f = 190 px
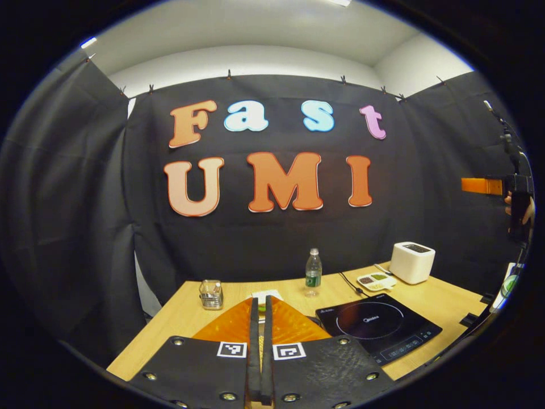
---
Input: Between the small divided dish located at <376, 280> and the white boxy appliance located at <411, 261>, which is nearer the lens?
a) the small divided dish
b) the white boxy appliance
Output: b
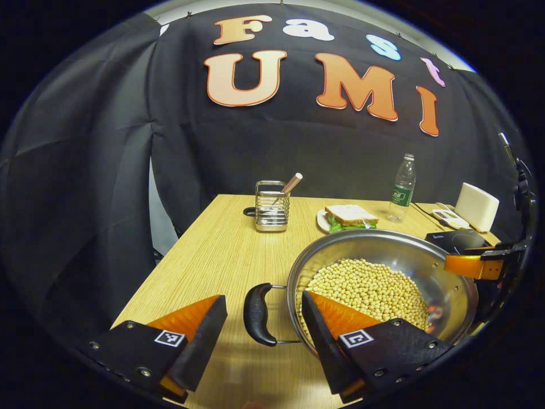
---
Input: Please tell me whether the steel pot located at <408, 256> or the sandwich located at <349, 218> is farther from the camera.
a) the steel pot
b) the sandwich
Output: b
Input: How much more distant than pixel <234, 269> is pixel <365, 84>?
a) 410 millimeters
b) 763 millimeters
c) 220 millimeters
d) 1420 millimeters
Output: c
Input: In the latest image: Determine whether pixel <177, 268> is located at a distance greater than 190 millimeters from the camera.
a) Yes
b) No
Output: a
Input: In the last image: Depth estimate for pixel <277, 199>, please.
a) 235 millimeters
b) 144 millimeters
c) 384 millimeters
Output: c
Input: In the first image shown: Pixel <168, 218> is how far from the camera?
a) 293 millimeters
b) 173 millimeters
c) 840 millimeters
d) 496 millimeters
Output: c
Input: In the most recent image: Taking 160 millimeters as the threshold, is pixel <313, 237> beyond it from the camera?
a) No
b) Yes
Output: b
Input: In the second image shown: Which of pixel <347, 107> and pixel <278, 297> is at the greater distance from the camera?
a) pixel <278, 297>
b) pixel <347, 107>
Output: b
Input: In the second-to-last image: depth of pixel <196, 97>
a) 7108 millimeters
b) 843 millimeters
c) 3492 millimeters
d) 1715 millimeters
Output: b
